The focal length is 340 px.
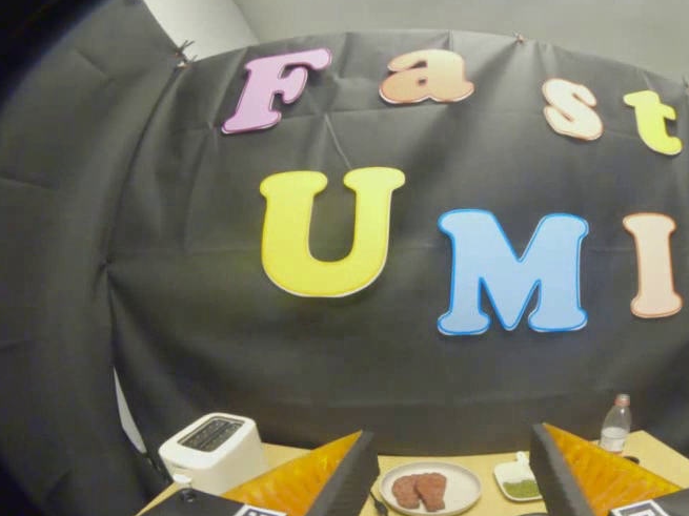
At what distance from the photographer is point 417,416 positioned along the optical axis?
707mm

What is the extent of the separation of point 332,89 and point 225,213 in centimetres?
46.5

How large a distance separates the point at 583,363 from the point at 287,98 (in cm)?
114.3

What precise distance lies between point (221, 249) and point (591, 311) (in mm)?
933

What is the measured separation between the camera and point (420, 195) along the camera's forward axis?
2.448ft

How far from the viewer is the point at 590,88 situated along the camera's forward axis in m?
0.670

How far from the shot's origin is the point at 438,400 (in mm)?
699

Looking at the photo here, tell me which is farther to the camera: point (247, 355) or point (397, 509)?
point (247, 355)

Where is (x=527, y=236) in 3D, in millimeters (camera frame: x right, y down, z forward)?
(414, -62, 687)

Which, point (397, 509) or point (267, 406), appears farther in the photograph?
point (267, 406)

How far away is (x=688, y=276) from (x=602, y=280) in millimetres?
332

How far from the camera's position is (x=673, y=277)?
0.576 metres

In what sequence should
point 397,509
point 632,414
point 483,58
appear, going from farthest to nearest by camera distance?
point 483,58, point 632,414, point 397,509

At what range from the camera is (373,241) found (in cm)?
74.8

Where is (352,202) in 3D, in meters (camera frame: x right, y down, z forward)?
(0.015, -0.147, 0.781)

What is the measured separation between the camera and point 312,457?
11.7cm

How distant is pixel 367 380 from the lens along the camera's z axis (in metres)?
0.734

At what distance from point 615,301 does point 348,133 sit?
0.828 meters

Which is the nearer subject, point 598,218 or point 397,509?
point 397,509

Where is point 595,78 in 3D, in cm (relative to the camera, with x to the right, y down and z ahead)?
(68.3, -66.2, 66.6)

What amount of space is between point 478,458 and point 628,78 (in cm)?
138.8

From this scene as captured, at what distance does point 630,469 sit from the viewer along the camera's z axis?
61mm

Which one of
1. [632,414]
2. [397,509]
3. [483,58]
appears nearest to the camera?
[397,509]
